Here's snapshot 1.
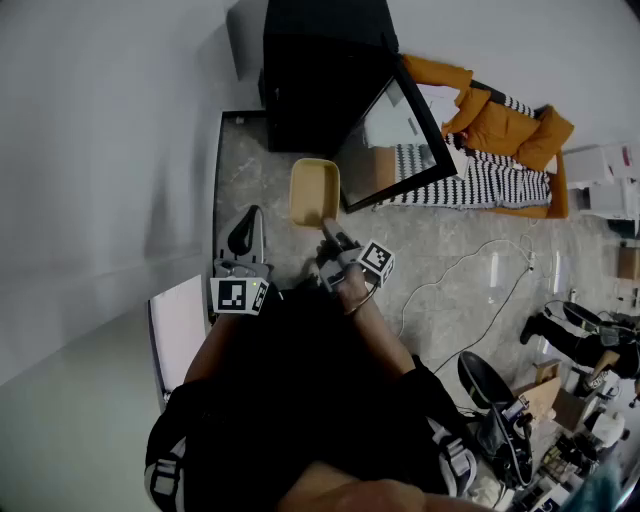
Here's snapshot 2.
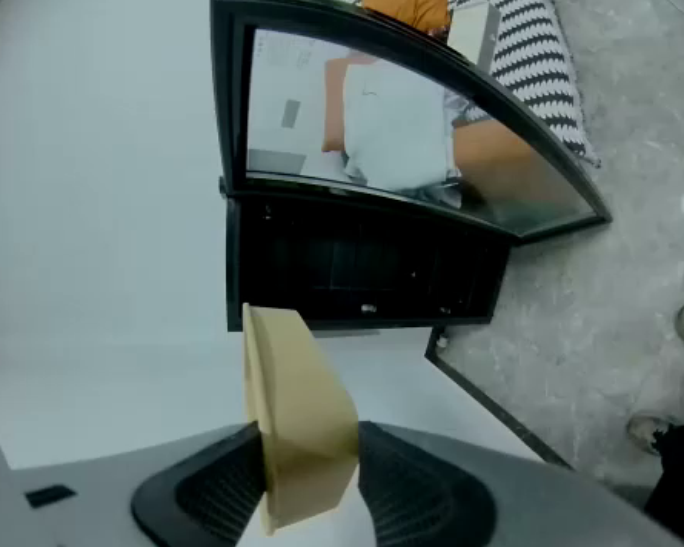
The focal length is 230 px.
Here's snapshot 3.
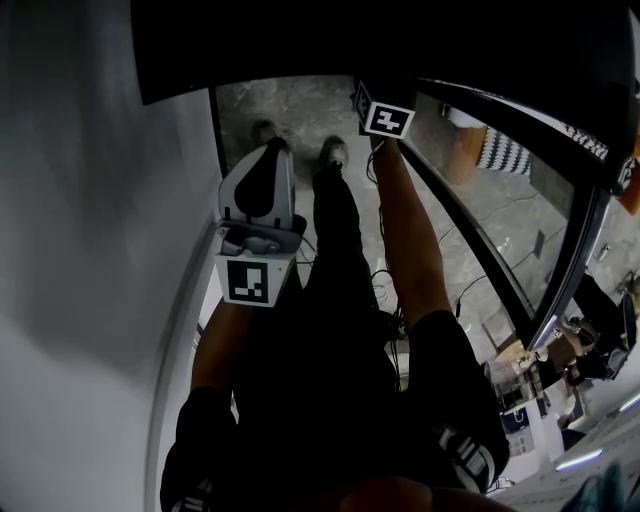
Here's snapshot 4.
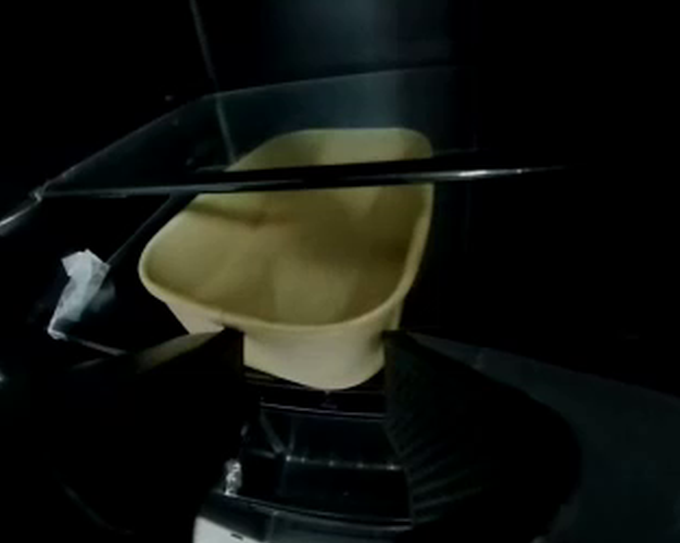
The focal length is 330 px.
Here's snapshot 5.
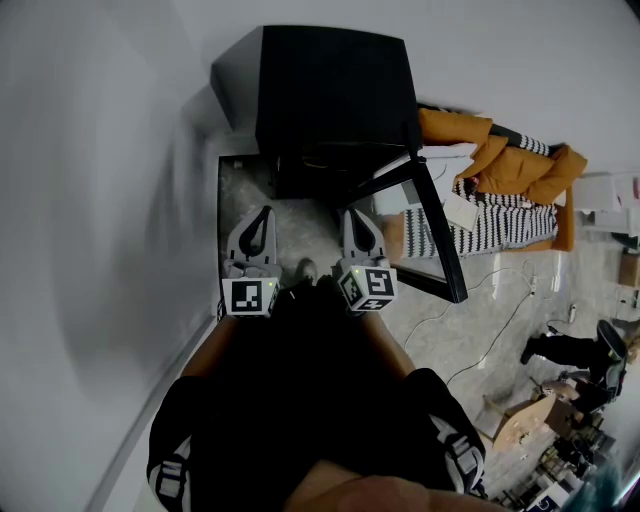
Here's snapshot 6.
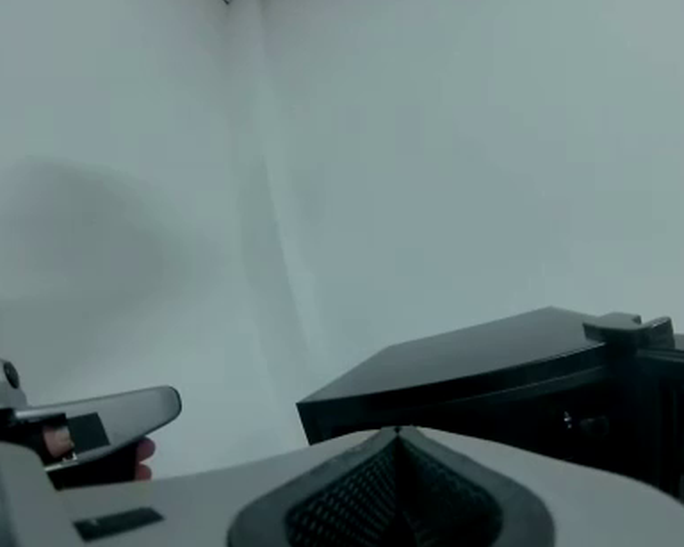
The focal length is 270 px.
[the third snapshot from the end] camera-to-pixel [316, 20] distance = 25.2 cm
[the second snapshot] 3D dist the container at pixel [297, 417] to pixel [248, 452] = 2.8 cm
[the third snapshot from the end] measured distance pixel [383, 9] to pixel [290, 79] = 11.9 cm
